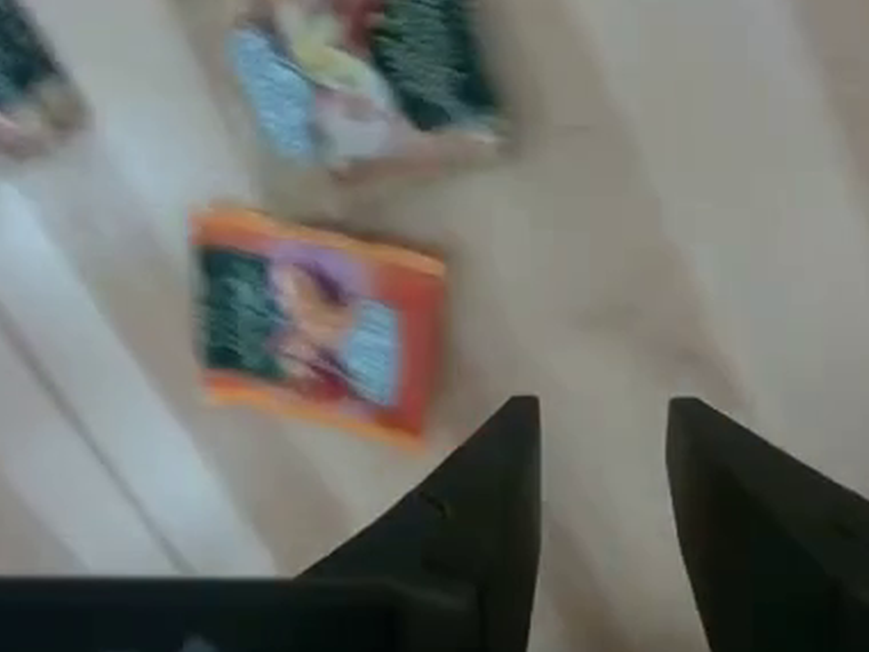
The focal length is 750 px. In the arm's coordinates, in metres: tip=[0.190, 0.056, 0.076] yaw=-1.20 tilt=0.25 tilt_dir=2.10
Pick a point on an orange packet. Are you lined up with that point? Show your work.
Orange packet: pixel (321, 326)
Spot straight below the gripper: (664, 236)
Offset right in the image ~ -0.098 m
Offset up in the image ~ -0.035 m
Image right, in the arm's axes = (cos(yaw), sin(yaw)) = (cos(-1.20), sin(-1.20)) = (0.362, -0.932)
Image up, in the arm's axes = (-sin(yaw), cos(yaw)) = (0.932, 0.362)
Move = offset right * image right + offset up * image up = -0.098 * (0.362, -0.932) + (-0.035) * (0.932, 0.362) = (-0.068, 0.079) m
New position = tip + move = (0.190, 0.056) + (-0.068, 0.079) = (0.122, 0.135) m
Distance to move = sqrt((-0.068)**2 + 0.079**2) = 0.104 m
Lined up (within 0.02 m)? 0.104 >= 0.02, so no
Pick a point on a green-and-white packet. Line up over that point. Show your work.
Green-and-white packet: pixel (360, 58)
Spot straight below the gripper: (664, 236)
Offset right in the image ~ -0.077 m
Offset up in the image ~ 0.042 m
Image right, in the arm's axes = (cos(yaw), sin(yaw)) = (cos(-1.20), sin(-1.20)) = (0.362, -0.932)
Image up, in the arm's axes = (-sin(yaw), cos(yaw)) = (0.932, 0.362)
Move = offset right * image right + offset up * image up = -0.077 * (0.362, -0.932) + 0.042 * (0.932, 0.362) = (0.011, 0.087) m
New position = tip + move = (0.190, 0.056) + (0.011, 0.087) = (0.201, 0.143) m
Distance to move = sqrt(0.011**2 + 0.087**2) = 0.088 m
Already lined up (within 0.02 m)? 0.088 >= 0.02, so no
